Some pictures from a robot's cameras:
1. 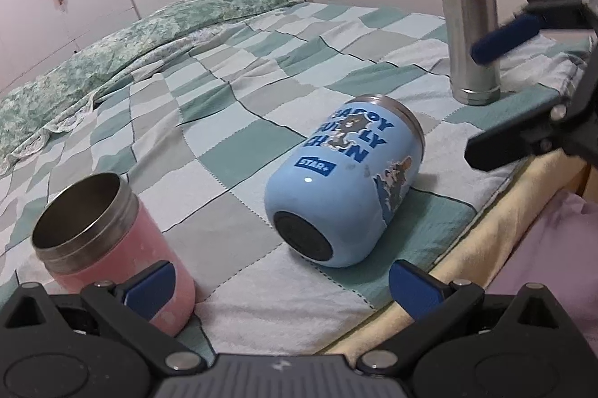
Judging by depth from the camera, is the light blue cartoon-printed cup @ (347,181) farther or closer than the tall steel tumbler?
closer
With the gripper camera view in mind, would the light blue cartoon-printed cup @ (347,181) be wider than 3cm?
yes
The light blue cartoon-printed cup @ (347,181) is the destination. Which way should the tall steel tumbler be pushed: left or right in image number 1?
left
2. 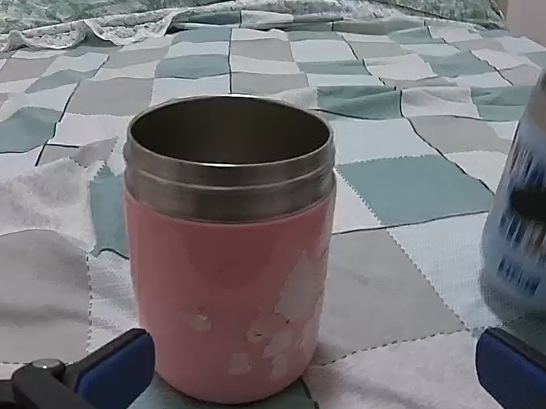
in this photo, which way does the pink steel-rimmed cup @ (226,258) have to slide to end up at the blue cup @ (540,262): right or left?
right
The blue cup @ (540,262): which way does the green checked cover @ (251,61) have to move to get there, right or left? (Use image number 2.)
right
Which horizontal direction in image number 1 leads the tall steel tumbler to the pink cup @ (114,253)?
left
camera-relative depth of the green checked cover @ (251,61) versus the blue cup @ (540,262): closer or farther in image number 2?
farther
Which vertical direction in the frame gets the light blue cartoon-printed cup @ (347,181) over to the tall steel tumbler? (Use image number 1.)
up
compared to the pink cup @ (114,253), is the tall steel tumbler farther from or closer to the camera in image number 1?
farther
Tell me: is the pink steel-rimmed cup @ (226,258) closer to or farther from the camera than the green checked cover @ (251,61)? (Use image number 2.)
closer
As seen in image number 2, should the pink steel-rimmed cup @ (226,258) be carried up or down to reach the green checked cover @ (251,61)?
up
